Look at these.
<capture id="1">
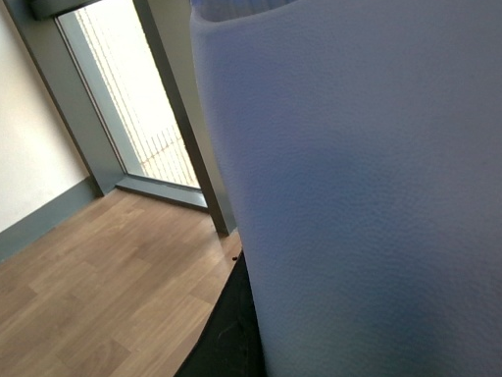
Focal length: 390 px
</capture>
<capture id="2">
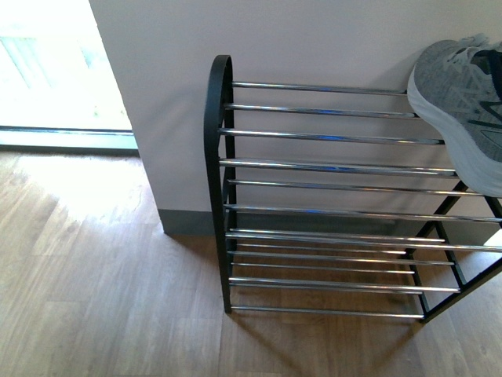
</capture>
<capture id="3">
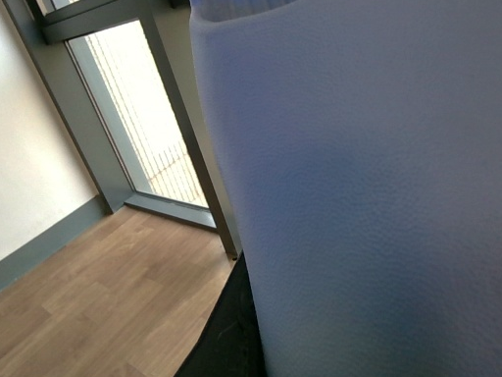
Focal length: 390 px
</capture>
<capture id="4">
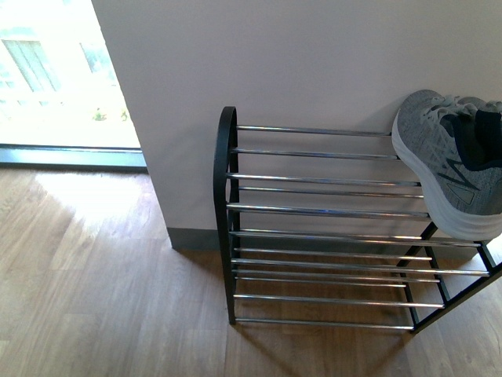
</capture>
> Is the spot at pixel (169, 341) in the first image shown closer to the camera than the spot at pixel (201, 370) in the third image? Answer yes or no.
No
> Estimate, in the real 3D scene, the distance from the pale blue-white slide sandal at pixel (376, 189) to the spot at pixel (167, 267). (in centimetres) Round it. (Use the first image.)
111
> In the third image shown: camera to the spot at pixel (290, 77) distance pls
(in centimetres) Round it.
7
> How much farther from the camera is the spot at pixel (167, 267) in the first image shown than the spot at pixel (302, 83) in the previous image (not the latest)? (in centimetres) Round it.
106
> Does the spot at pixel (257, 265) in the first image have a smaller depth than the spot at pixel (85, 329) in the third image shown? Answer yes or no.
Yes
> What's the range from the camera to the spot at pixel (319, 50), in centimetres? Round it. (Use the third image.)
7
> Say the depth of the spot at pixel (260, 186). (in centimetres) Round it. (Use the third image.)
7
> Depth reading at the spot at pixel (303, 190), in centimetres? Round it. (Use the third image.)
7
